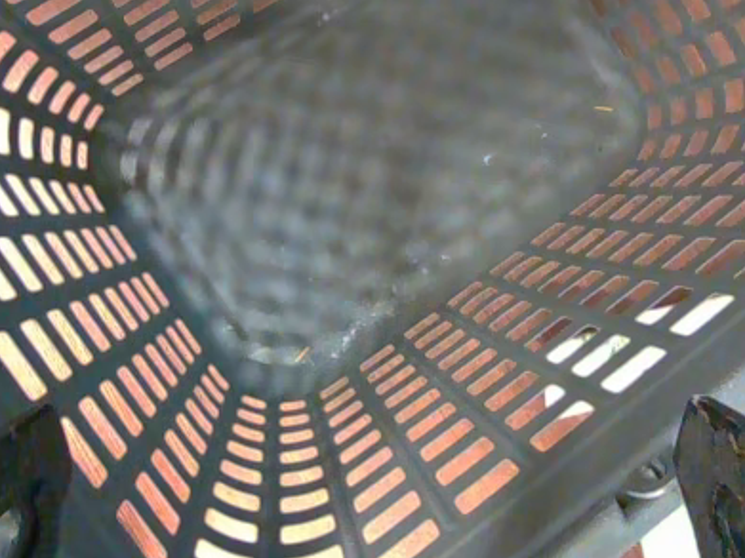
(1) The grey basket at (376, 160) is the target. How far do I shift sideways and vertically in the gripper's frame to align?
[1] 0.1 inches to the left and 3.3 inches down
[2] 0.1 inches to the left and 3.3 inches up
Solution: 1
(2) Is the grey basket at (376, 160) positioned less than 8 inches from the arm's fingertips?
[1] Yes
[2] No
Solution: 2
